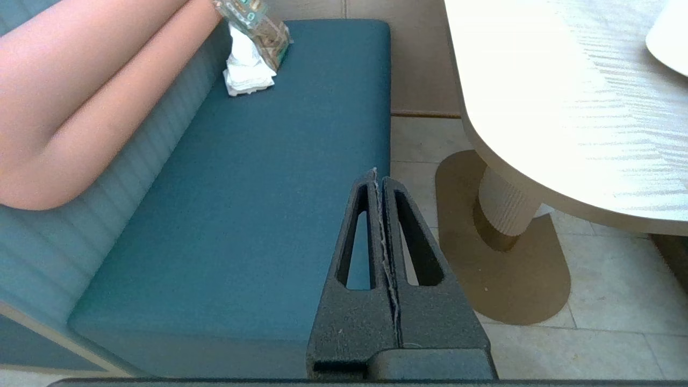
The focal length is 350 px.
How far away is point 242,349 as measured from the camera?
590mm

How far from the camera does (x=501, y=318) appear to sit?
1.019 metres

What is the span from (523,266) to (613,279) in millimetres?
278

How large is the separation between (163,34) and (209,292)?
0.548 m

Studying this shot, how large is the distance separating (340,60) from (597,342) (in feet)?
3.691

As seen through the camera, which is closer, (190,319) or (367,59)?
(190,319)

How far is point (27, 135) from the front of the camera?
18.56 inches

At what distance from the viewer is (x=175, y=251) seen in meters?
0.656

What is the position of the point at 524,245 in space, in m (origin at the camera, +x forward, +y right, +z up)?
(1.180, 0.614, -0.173)

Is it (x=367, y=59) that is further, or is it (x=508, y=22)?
(x=367, y=59)

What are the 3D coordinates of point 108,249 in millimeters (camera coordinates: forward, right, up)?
(670, -452, -107)

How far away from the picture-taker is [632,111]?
1.340ft

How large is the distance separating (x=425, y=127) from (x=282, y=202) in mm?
1108

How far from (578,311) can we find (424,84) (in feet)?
3.490

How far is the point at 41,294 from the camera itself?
561 millimetres

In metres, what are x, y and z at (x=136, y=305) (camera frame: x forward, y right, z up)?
(0.595, -0.353, -0.191)

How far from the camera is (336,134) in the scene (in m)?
0.864

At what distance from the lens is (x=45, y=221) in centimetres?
55.0

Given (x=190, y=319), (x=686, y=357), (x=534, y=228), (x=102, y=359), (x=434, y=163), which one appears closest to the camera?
(x=190, y=319)

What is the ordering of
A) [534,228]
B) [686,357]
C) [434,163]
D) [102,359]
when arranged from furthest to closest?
1. [434,163]
2. [534,228]
3. [686,357]
4. [102,359]

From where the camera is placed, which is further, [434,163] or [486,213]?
[434,163]

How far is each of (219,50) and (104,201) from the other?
1.940ft

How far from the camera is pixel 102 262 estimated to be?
0.658m
